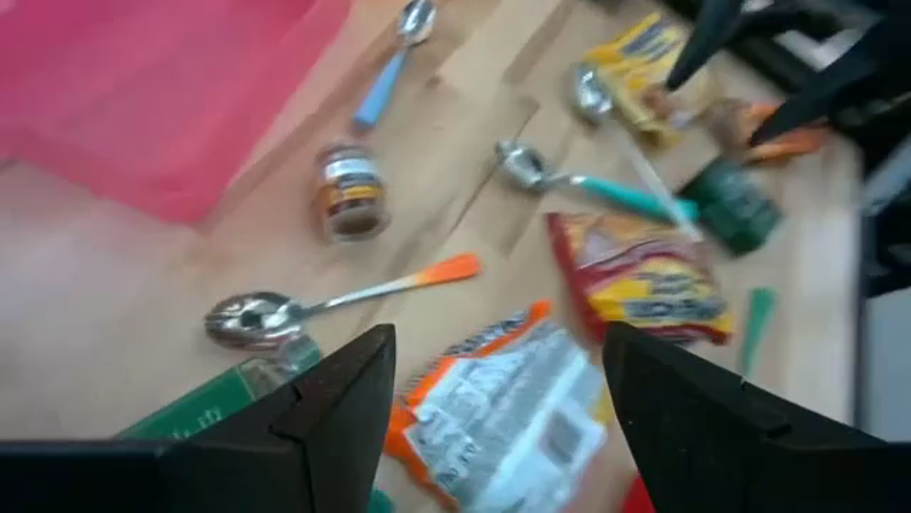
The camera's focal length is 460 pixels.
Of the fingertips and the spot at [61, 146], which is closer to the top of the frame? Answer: the spot at [61, 146]
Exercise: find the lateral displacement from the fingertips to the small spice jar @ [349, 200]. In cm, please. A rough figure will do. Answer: 8 cm to the left
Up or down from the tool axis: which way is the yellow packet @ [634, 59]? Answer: up
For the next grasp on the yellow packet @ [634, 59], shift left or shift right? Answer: right
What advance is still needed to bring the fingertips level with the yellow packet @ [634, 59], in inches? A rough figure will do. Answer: 15 in
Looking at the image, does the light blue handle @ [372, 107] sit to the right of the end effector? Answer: no
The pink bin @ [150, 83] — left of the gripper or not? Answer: yes
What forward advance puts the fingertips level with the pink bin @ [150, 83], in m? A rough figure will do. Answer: 0.22 m
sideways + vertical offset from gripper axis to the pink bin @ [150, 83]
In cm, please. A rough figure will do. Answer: 21 cm to the left / 6 cm up
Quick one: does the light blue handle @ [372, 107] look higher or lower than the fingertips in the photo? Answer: higher
